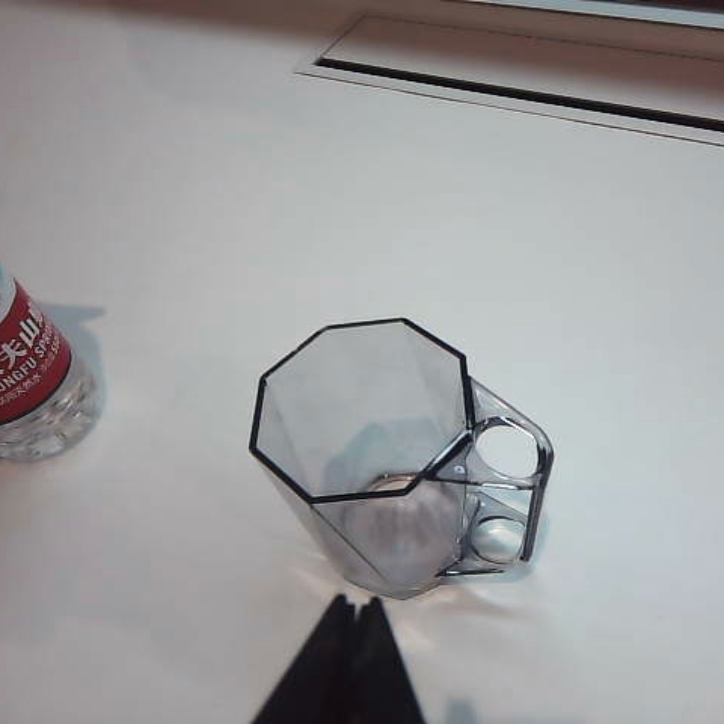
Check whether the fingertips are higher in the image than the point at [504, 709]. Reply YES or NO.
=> YES.
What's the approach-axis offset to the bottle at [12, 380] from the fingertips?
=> Still 20.2 cm.
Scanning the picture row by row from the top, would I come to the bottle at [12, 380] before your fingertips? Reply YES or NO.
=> YES.
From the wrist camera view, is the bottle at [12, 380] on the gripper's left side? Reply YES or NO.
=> YES
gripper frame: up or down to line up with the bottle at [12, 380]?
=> Shift down.
